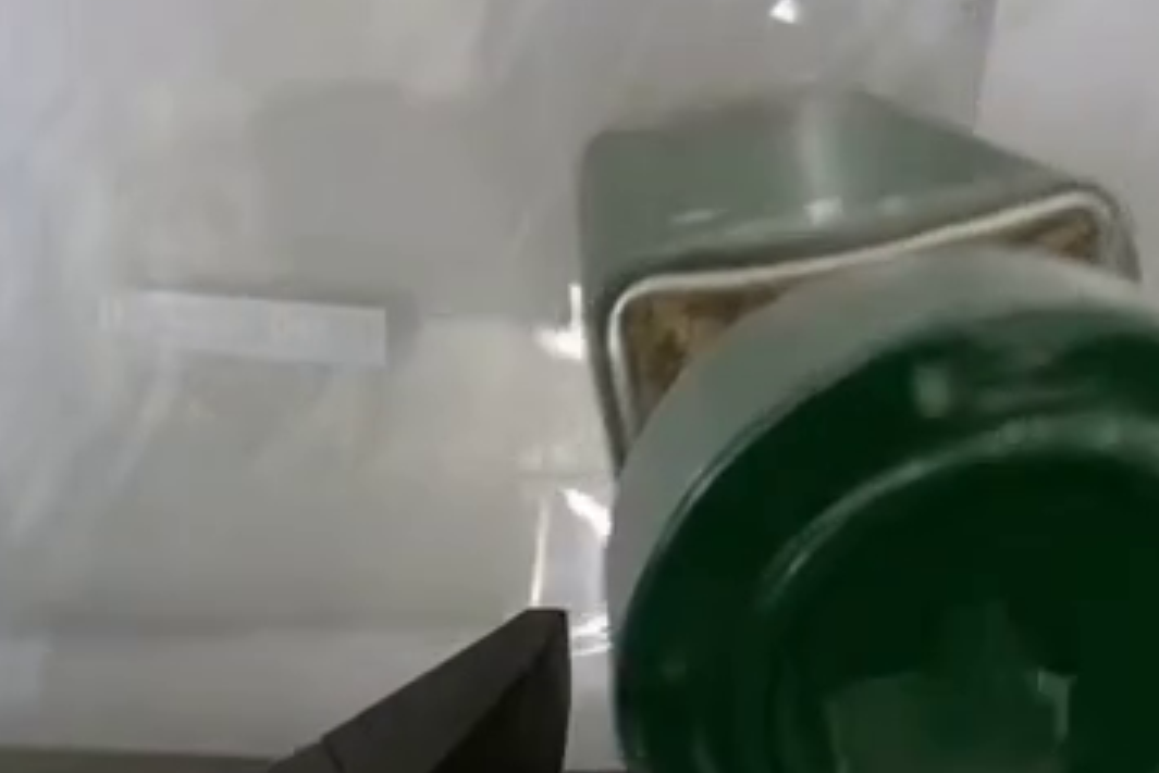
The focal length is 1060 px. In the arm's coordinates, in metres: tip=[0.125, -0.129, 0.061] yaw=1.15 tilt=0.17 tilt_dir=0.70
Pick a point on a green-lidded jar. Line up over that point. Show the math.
Green-lidded jar: pixel (977, 637)
Going straight down, the gripper lands at: (726, 426)
Gap right in the image ≈ -0.001 m
Gap up in the image ≈ 0.026 m (measured parallel to the ground, though from here the point appears below the landing spot)
Image right, in the arm's axes = (cos(yaw), sin(yaw)) = (cos(1.15), sin(1.15)) = (0.408, 0.913)
Image up, in the arm's axes = (-sin(yaw), cos(yaw)) = (-0.913, 0.408)
Move = gap right × image right + gap up × image up = -0.001 × (0.408, 0.913) + 0.026 × (-0.913, 0.408) = (-0.024, 0.010) m
New position = tip + move = (0.125, -0.129) + (-0.024, 0.010) = (0.101, -0.119) m
Length of the move = √((-0.024)² + 0.010²) = 0.026 m
Lined up already (within 0.02 m)? 0.026 ≥ 0.02, so no
